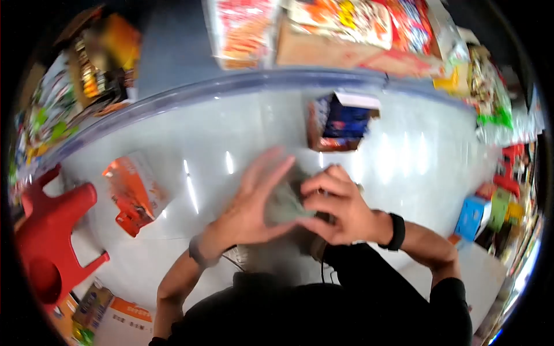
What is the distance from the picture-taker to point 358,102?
301 mm

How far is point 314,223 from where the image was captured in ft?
0.744

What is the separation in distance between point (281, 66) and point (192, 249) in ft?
1.154

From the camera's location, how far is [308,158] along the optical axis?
0.492 metres

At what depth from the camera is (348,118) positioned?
365 mm

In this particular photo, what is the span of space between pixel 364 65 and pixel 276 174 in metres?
0.262

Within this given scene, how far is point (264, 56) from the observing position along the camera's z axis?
222mm

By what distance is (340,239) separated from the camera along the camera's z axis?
21.8 centimetres

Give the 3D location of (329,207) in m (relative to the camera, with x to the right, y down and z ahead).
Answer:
(0.060, 0.041, 0.206)

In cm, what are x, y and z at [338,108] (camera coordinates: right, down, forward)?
(12.7, -13.9, 34.4)

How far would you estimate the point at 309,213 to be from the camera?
225 millimetres

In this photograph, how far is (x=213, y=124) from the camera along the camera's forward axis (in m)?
0.417

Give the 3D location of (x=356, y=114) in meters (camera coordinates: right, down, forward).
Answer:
(0.177, -0.135, 0.363)

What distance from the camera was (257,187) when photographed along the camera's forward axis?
0.793 feet
